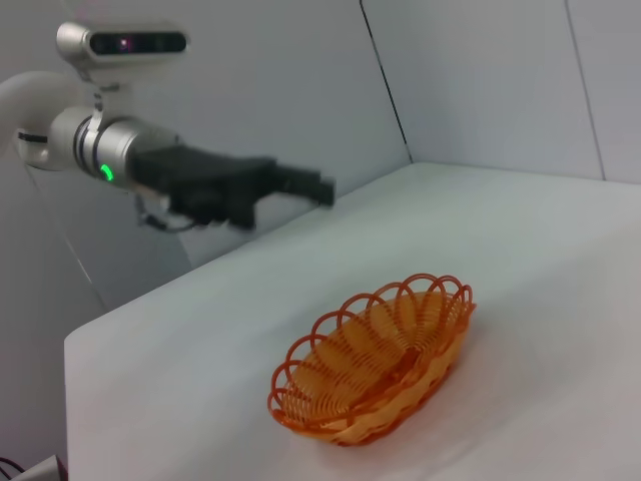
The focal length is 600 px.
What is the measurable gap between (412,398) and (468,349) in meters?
0.086

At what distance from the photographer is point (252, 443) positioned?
451 millimetres

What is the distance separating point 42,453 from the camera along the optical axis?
1.195 meters

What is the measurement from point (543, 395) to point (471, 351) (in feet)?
0.254

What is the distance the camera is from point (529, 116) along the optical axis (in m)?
0.704

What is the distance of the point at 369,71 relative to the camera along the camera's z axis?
37.16 inches

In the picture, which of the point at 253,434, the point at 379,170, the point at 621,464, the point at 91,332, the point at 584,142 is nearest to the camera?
the point at 621,464

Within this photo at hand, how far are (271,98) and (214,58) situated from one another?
9.8cm

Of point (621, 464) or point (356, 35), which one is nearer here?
point (621, 464)

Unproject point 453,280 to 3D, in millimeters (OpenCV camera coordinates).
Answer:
(100, 30, 481)

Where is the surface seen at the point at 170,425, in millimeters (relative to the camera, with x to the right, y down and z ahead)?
(-133, 156, 519)

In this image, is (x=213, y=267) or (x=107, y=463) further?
(x=213, y=267)

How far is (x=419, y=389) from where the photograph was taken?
1.287 feet

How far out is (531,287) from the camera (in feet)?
1.672

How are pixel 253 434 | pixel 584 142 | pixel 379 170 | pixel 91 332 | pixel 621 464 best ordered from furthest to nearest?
pixel 379 170
pixel 91 332
pixel 584 142
pixel 253 434
pixel 621 464

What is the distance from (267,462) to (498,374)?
17.1cm

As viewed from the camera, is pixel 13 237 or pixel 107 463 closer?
pixel 107 463

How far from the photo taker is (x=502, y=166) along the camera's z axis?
796 mm

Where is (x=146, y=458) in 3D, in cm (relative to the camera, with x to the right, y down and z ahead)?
(-14.3, 17.2, 48.6)

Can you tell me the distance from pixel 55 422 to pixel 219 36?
81.4 cm

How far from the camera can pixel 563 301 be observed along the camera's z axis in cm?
47.4

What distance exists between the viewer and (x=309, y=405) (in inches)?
17.29

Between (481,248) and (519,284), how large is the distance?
0.096m
